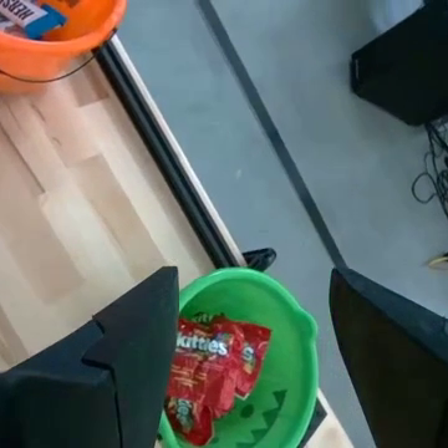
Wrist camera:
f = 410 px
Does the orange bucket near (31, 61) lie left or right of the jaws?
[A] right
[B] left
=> [B] left
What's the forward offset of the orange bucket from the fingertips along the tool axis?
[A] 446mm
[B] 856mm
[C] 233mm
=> [C] 233mm
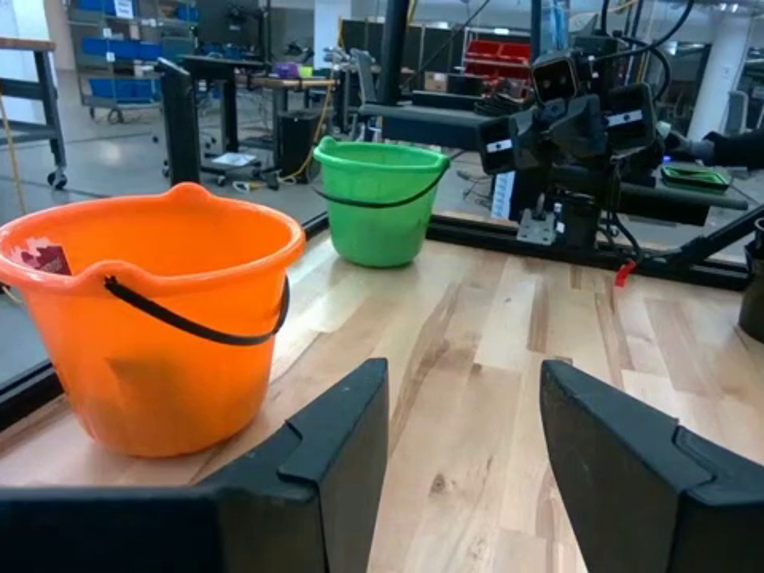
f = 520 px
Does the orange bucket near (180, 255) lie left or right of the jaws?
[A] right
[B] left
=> [B] left
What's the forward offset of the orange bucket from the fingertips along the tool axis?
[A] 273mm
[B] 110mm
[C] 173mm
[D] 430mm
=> [A] 273mm
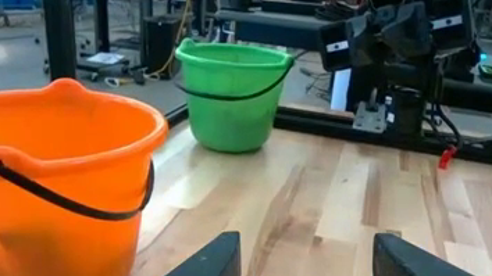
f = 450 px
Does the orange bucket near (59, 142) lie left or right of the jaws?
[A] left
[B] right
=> [A] left
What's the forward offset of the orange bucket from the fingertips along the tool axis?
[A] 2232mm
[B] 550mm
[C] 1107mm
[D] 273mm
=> [D] 273mm
